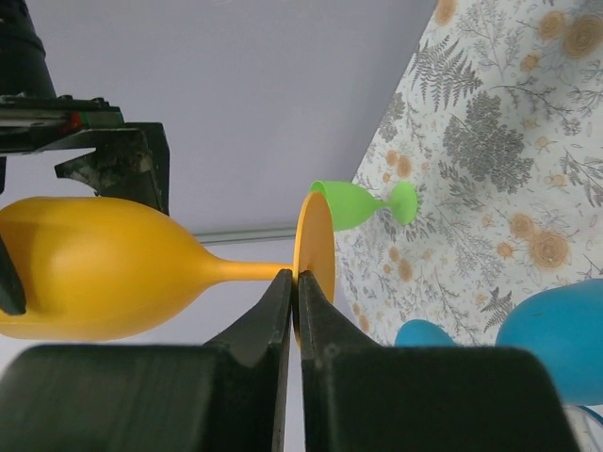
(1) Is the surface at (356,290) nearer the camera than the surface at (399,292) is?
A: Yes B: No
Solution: B
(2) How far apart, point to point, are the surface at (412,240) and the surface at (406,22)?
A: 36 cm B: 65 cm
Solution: A
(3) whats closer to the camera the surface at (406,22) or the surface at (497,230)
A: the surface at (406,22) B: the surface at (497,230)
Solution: B
